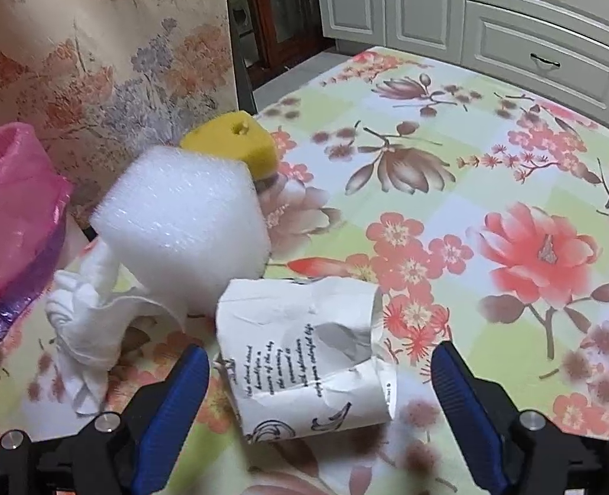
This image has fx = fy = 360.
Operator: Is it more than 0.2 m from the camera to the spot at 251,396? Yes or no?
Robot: No
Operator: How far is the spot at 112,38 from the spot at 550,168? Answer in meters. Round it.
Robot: 0.49
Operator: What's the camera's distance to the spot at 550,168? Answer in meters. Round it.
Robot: 0.21
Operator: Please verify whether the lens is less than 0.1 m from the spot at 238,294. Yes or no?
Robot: No
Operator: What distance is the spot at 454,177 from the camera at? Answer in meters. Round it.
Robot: 0.22
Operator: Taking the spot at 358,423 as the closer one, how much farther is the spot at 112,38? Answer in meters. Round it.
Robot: 0.25
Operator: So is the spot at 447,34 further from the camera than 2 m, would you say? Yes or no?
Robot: No
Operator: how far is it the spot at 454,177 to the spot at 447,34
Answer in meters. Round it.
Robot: 1.46
